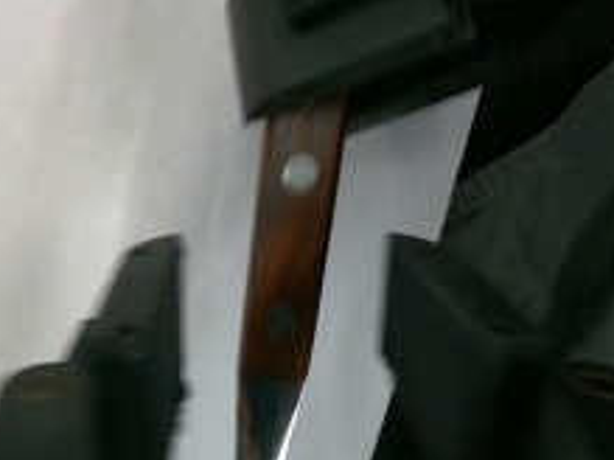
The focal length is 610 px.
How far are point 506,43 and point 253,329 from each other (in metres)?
0.055

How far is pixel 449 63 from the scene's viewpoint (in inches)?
3.60

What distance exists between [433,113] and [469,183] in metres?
0.070

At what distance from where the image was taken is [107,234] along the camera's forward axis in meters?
0.140

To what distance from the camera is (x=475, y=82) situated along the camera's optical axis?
9.3 centimetres

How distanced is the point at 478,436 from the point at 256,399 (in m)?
0.034

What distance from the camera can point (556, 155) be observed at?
0.735 feet

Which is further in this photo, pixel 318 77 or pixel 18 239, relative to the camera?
pixel 18 239

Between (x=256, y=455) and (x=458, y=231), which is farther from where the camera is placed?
(x=458, y=231)

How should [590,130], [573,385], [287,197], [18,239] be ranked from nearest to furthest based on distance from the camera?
[573,385] → [287,197] → [18,239] → [590,130]

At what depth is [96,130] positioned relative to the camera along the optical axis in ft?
0.449

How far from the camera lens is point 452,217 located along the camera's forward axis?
0.229 m

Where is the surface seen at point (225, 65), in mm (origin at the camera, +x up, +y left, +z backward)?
(39, 20, -144)

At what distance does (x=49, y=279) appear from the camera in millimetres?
137

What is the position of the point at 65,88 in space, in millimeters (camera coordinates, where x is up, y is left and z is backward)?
(32, 55, -134)

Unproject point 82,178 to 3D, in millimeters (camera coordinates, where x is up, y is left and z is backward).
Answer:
(12, 52, -137)

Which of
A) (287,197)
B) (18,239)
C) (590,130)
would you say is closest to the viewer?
(287,197)

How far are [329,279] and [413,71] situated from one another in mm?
74

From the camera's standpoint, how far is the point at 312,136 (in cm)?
9.1

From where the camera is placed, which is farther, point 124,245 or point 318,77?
point 124,245

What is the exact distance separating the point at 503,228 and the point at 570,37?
14.8 cm

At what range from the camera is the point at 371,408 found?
0.164 meters

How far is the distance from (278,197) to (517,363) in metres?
0.040
